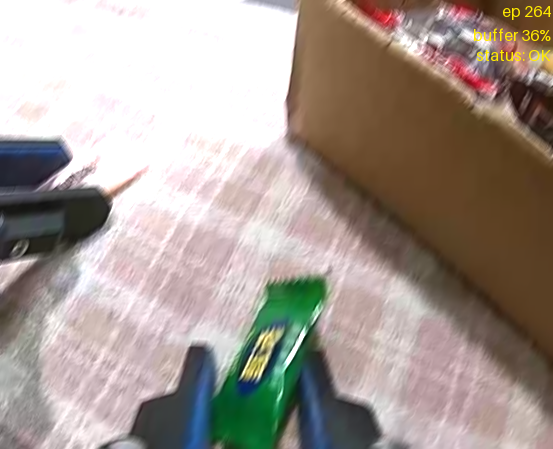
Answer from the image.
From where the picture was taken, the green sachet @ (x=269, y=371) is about 0.109 metres away.
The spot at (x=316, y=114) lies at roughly 0.151 metres from the camera.
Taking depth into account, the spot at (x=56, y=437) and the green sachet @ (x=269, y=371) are 0.062 metres apart.
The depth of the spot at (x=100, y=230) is 0.146 metres.
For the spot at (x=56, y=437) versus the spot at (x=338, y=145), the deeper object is the spot at (x=338, y=145).
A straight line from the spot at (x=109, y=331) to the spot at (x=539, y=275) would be 0.121 metres long.
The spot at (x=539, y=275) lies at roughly 0.113 metres from the camera.
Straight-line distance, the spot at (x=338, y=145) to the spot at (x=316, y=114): 0.013 metres.
